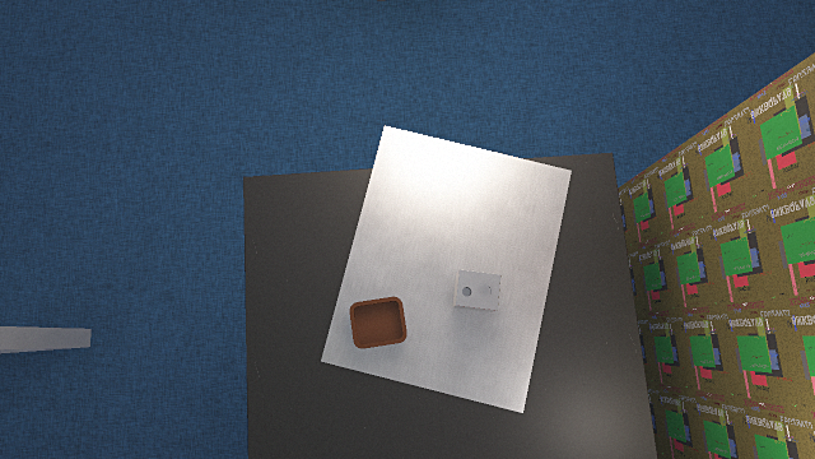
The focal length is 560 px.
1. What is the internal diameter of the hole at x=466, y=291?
0.8in.
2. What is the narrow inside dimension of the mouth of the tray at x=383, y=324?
3.2in.
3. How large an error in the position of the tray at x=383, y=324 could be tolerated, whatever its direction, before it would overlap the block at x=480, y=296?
4.1in.
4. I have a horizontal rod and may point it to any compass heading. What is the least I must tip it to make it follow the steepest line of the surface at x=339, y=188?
0 deg.
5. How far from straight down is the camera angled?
11 deg.
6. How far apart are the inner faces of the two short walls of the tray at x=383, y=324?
3.8in.
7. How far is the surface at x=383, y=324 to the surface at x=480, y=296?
8.5in.
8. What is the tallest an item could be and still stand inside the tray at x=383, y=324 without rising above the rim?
0.5in.
